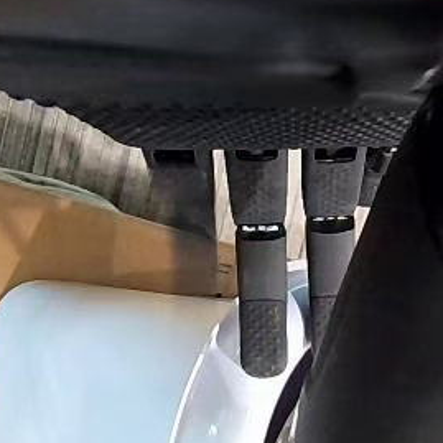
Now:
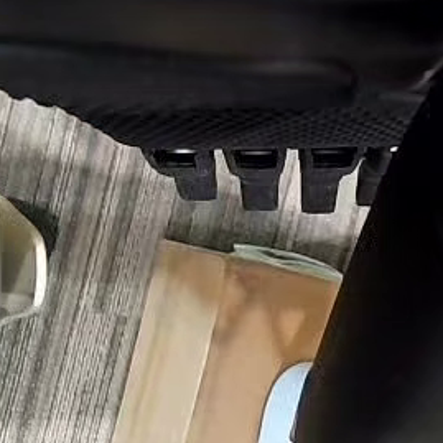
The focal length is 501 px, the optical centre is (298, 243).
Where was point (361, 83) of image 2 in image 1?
on the gripper
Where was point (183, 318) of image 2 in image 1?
out of view
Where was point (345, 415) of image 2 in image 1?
on the gripper
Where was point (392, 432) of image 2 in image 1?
on the gripper
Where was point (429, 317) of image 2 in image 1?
on the gripper
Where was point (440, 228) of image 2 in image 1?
on the gripper
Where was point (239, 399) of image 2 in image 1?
out of view
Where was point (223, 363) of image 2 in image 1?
out of view
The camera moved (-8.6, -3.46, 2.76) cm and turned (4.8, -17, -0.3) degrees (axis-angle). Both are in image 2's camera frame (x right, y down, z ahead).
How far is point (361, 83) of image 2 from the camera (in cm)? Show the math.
In image 1: it moves with the camera, so can't triangulate
Estimated depth ≈ 6.0 cm
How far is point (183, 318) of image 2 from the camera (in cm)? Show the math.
In image 1: out of view, so can't triangulate
Estimated depth ≈ 41.4 cm
